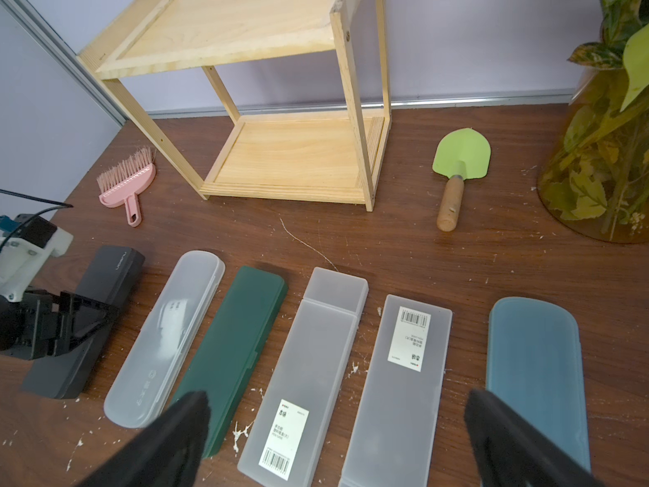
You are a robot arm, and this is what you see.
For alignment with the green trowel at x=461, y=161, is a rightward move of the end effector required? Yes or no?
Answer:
Yes.
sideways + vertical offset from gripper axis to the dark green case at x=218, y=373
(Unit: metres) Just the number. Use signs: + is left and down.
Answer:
0.130, 0.183
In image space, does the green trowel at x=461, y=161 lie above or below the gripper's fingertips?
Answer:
Above.
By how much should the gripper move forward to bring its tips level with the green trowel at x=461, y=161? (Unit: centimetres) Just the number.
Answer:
35.4
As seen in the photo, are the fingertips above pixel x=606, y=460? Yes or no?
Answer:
Yes.
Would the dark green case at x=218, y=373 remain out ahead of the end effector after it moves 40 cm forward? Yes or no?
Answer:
No.
